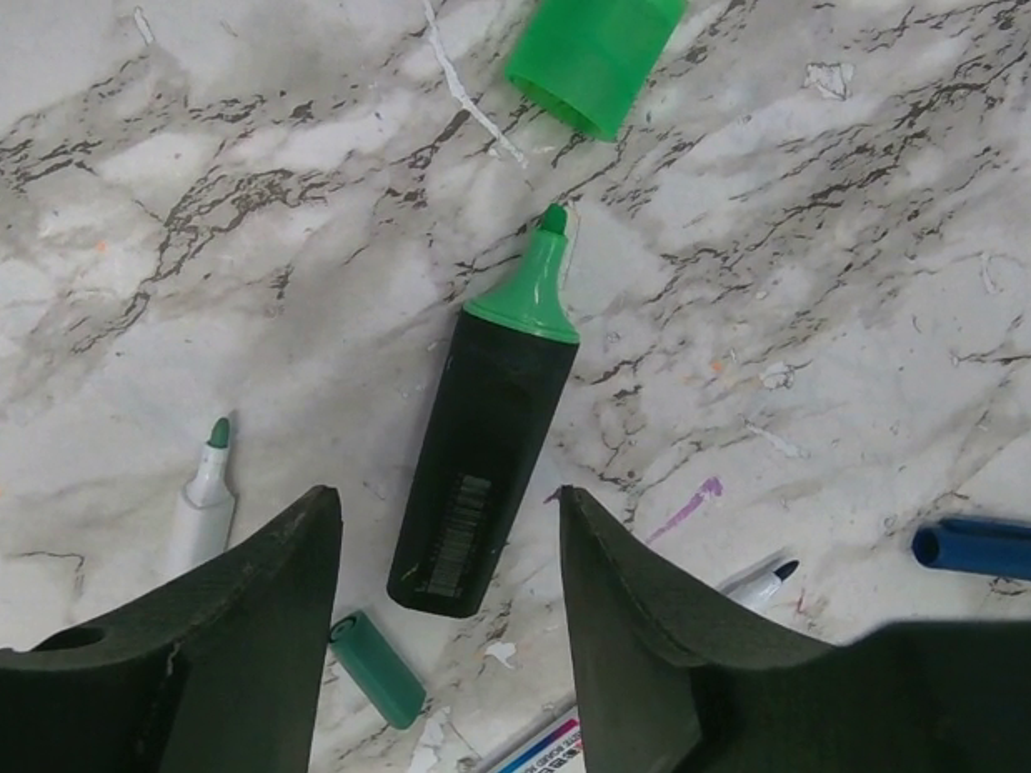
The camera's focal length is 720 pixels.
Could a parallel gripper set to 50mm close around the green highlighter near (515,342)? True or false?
true
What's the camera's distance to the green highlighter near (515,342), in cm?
15.3cm, roughly.
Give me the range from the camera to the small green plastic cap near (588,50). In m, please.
About 0.141m from the camera.
